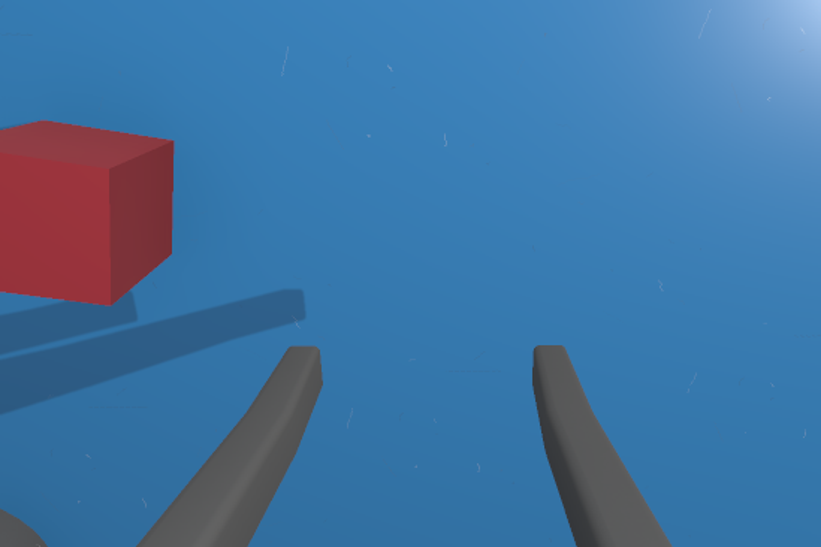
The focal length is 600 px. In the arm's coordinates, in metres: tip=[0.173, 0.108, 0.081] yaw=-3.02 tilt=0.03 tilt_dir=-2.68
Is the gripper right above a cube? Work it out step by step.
Cube: pixel (82, 211)
Going straight down, the gripper lands at: (433, 249)
Offset right in the picture ≈ -0.111 m
Offset up in the picture ≈ 0.032 m
Picture right, in the arm's axes = (cos(yaw), sin(yaw)) = (cos(-3.02), sin(-3.02)) = (-0.993, -0.121)
Picture up, in the arm's axes = (-sin(yaw), cos(yaw)) = (0.121, -0.993)
Move = offset right · picture right + offset up · picture up = -0.111 · (-0.993, -0.121) + 0.032 · (0.121, -0.993) = (0.114, -0.018) m
New position = tip + move = (0.173, 0.108) + (0.114, -0.018) = (0.287, 0.090) m
Distance to move = √(0.114² + (-0.018)²) = 0.115 m
Lined up (within 0.02 m)? 0.115 ≥ 0.02, so no
